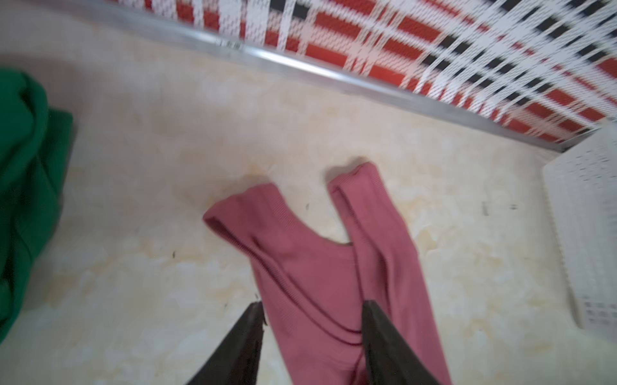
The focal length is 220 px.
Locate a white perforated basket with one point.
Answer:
(584,217)

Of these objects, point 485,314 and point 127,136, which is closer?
point 127,136

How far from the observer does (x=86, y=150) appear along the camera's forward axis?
0.187 m

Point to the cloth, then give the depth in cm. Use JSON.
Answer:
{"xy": [310, 266], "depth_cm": 22.2}

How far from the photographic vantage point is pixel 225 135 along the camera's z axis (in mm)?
235

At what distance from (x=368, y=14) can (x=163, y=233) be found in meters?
0.346

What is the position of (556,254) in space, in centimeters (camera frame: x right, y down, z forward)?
(42.2, 10.4, 37.3)

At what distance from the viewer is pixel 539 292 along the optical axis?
33.1 centimetres

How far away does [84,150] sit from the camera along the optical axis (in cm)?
18.6

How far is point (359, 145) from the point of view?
0.976 feet

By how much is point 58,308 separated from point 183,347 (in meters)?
0.088

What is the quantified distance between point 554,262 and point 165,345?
0.559 metres

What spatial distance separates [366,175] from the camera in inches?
10.96

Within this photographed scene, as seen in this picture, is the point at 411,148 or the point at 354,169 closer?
the point at 354,169

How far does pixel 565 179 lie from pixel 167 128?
0.622 metres

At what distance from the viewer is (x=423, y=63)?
367mm

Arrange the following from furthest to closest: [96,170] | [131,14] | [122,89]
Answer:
1. [131,14]
2. [122,89]
3. [96,170]

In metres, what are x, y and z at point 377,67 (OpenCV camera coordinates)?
(0.110, -0.197, 0.370)

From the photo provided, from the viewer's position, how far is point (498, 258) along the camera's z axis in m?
0.322
